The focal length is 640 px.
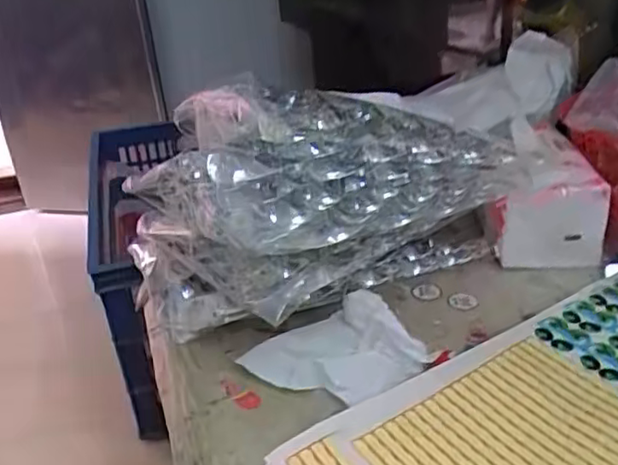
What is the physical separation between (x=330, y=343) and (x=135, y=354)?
880 mm

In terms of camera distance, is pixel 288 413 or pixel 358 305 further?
pixel 358 305

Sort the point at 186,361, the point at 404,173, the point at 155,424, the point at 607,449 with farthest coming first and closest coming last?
the point at 155,424 → the point at 404,173 → the point at 186,361 → the point at 607,449

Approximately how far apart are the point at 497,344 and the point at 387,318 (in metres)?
0.088

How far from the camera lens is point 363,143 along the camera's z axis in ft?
1.847

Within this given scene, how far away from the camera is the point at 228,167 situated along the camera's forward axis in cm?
51.6

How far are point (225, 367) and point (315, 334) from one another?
79 millimetres

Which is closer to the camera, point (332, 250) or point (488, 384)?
point (488, 384)

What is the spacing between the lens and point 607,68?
0.591m

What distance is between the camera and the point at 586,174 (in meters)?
0.583

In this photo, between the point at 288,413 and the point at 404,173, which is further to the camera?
the point at 404,173

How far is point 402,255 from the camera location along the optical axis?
24.58 inches

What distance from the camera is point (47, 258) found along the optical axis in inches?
96.07

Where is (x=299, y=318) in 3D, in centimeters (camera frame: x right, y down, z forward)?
(-0.9, 7.5, 56.0)

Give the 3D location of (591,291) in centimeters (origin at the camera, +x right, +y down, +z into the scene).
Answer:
(24.5, 5.1, 55.7)

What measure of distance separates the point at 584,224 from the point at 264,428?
35.3cm

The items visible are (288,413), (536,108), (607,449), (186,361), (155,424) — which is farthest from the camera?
(155,424)

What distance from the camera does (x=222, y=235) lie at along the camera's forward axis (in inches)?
19.77

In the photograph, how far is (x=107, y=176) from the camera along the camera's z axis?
1.854 meters

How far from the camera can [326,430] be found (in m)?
0.431

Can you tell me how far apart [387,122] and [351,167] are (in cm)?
6.1

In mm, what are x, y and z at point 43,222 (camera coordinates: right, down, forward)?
(-1058, -39, 2554)

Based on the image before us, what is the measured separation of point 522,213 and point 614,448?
24.4 cm
